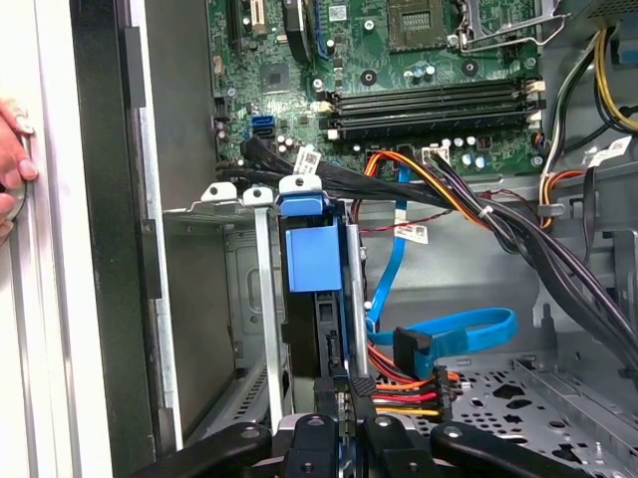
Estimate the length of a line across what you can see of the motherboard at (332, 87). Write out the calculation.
Actual size ~ 24.1 cm
Opposite edges: (212, 87), (543, 87)
Size in pixels = 543 - 212 = 331 px
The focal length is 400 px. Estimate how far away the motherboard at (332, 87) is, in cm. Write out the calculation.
Depth = focal length * actual size / size in pixels = 400 * 24.1 / 331 = 29.1 cm
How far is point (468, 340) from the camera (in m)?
0.187
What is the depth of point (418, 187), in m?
0.251
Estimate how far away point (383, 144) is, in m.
0.295
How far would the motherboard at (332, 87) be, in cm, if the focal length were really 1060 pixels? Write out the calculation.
Depth = focal length * actual size / size in pixels = 1060 * 24.1 / 331 = 77.2 cm
